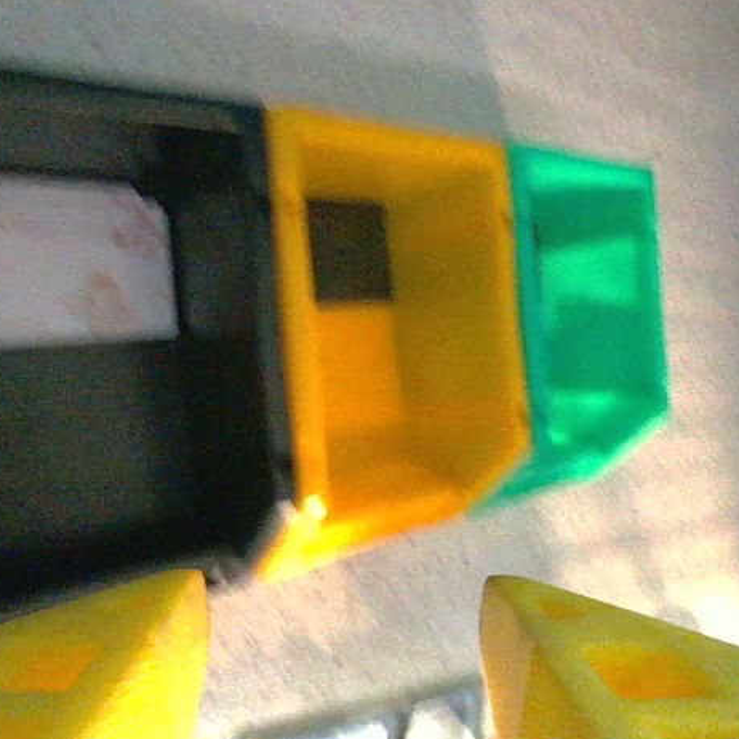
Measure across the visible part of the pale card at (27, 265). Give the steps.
True size ~ 6.5 cm
Endpoints: (23, 175), (31, 348)
Size in pixels = sqrt((31 - 23)**2 + (348 - 175)**2) = 173 px
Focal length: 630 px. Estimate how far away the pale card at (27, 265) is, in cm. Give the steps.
Distance from the camera = focal length * true size / size in pixels = 630 * 6.5 / 173 = 23.7 cm
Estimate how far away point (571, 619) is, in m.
0.07
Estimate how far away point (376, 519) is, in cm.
27.6
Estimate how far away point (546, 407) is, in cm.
28.7
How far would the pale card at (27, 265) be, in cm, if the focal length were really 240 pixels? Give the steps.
Distance from the camera = focal length * true size / size in pixels = 240 * 6.5 / 173 = 9.0 cm
